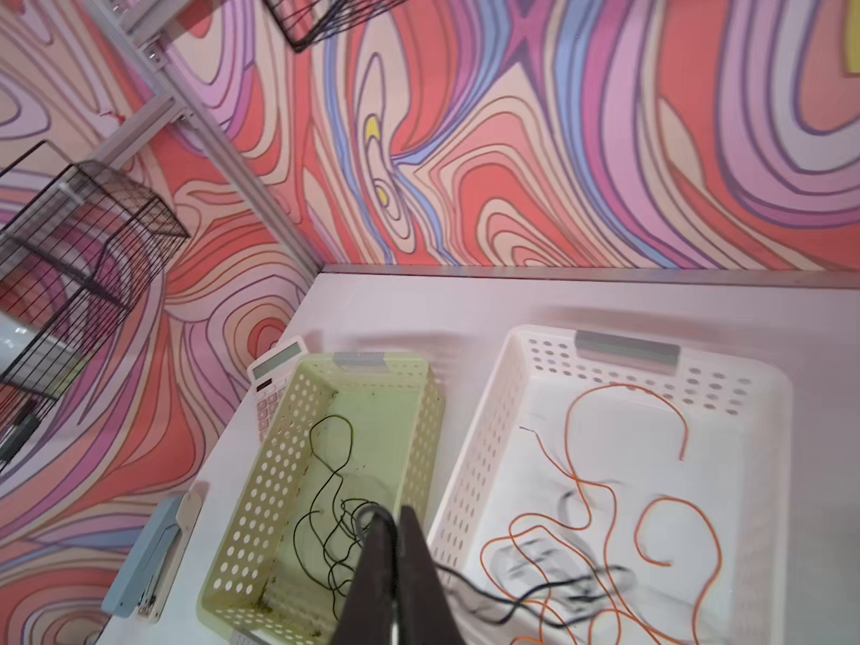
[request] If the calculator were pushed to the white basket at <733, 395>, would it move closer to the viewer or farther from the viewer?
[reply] closer
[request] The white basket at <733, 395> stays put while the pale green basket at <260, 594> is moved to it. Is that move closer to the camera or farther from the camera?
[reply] closer
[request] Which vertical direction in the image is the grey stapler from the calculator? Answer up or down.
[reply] down
